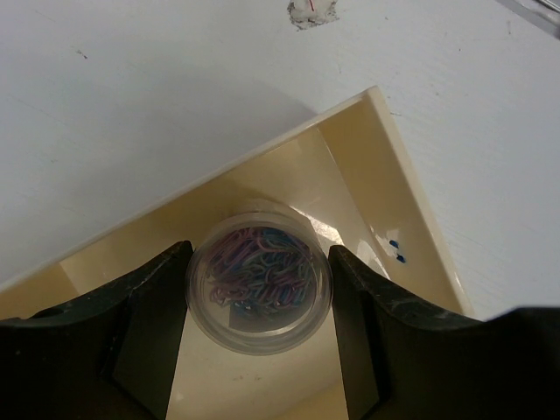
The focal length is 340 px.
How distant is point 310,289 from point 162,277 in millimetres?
61

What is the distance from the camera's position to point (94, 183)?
0.182 m

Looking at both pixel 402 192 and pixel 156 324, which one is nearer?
pixel 156 324

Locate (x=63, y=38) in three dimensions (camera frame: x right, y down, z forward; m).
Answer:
(-0.107, -0.089, 0.173)

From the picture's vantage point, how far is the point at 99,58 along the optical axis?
175mm

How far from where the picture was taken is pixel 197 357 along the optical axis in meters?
0.197

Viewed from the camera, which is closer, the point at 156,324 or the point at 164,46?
the point at 156,324

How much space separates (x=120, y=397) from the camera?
8.1 cm

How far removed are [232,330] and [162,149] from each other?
10.2 cm

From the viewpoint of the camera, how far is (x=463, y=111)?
7.70 inches

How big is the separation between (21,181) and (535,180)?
293mm

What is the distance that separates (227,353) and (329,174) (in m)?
0.117

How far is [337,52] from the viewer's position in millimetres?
185

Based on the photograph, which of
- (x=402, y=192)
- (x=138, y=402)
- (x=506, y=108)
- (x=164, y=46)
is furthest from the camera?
(x=506, y=108)

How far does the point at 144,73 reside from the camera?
0.178m

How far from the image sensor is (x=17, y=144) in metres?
0.177

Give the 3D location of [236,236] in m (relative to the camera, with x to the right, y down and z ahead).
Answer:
(-0.015, 0.009, 0.138)

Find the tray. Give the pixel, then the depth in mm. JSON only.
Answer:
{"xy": [385, 175], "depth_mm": 133}
